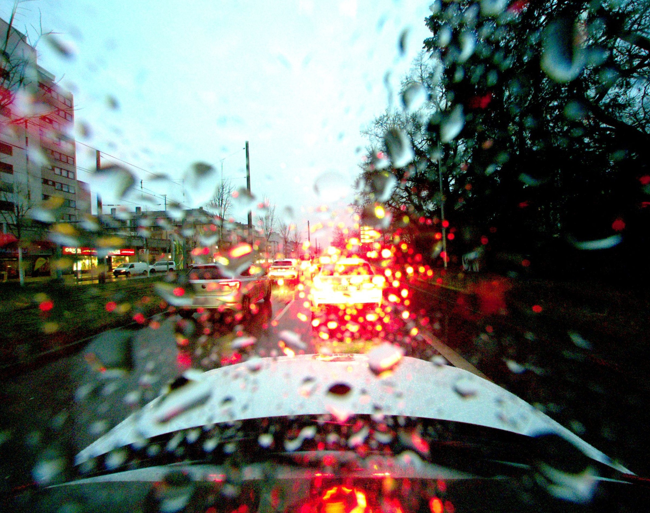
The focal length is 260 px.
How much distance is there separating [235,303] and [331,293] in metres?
2.33

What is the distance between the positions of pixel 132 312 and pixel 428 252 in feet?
50.4

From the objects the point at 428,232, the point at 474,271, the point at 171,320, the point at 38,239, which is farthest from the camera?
the point at 38,239

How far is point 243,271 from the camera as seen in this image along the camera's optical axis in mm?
6784

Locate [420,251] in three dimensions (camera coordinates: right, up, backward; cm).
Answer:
(671, 39, -1832)

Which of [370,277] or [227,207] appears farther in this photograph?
[227,207]

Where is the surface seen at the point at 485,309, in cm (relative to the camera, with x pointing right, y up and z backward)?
(412, -135, -669)

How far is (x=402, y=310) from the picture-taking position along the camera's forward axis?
5.95 m

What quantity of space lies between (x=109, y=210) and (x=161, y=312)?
3340 centimetres

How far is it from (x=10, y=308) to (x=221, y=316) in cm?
817

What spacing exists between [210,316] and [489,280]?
767 cm

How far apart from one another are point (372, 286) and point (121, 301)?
8.93 meters

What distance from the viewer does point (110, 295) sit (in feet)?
36.2

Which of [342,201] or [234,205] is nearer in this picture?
[234,205]

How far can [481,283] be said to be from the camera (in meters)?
7.99

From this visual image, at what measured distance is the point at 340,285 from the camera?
625cm

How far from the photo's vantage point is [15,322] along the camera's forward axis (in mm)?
6245

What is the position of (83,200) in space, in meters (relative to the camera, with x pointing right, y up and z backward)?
(-56.04, 12.84, -61.97)

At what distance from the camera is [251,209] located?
768 inches

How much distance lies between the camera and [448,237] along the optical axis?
44.7 feet

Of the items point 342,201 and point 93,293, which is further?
point 342,201

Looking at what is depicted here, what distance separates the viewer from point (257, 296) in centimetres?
780

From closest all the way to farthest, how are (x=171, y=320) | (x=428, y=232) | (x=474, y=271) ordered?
1. (x=171, y=320)
2. (x=474, y=271)
3. (x=428, y=232)
